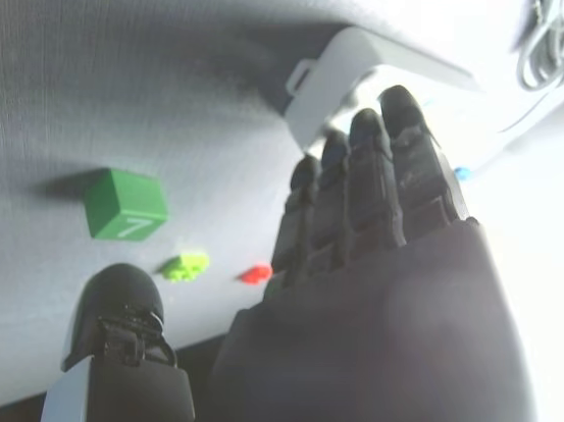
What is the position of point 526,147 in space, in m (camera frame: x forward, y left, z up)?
(0.428, -0.337, 0.088)

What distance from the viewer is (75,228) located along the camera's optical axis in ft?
0.727

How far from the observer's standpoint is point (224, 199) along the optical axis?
262 millimetres

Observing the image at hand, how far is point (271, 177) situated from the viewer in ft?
0.857

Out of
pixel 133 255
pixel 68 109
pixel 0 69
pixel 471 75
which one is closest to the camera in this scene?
pixel 0 69

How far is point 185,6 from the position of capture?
128 mm

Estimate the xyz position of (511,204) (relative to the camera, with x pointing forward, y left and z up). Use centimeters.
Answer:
(47.2, -34.6, 1.0)

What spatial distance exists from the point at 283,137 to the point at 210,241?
140 millimetres

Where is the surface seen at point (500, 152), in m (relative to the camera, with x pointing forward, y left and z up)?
(0.459, -0.318, 0.086)

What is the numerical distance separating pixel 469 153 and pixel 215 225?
327mm

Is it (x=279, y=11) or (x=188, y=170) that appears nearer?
(x=279, y=11)

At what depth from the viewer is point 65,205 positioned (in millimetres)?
200

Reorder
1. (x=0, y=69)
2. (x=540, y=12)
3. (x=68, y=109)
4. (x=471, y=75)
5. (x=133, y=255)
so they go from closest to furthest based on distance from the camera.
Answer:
(x=0, y=69), (x=68, y=109), (x=540, y=12), (x=471, y=75), (x=133, y=255)

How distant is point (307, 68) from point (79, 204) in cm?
15.2

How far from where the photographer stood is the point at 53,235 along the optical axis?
0.721 ft

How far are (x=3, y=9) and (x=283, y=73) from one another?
0.362 feet

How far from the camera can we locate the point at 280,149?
0.760 feet

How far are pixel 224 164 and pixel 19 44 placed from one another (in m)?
0.119

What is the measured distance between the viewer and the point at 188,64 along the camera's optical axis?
0.491ft

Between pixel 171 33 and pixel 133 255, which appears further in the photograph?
pixel 133 255

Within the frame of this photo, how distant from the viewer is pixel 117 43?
131mm

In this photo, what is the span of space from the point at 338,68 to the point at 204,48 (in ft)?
0.202

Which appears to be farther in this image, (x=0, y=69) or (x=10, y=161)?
(x=10, y=161)
